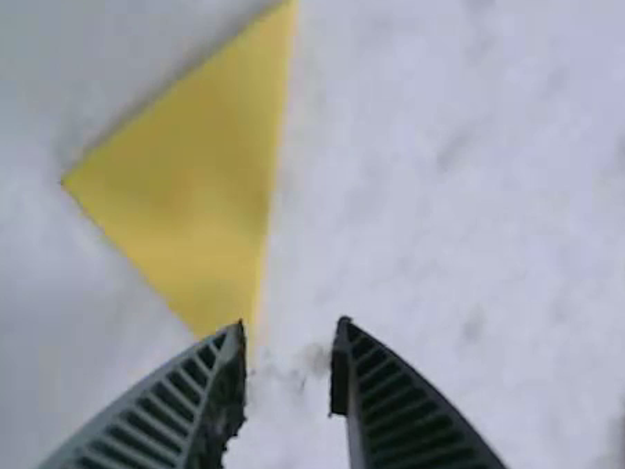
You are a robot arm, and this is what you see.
the spot at pixel (179, 75) depth estimate: 0.145 metres
the yellow triangle at pixel (192, 187) distance from viewpoint: 0.152 metres
viewer distance to the spot at pixel (22, 385): 0.167 metres
the spot at pixel (506, 242) distance from lens: 0.161 metres
estimated 3D distance, the yellow triangle at pixel (192, 187) to the spot at pixel (138, 270): 0.027 metres
the spot at pixel (463, 273) depth estimate: 0.163 metres
sensor-to-spot at pixel (357, 235) distance: 0.159 metres
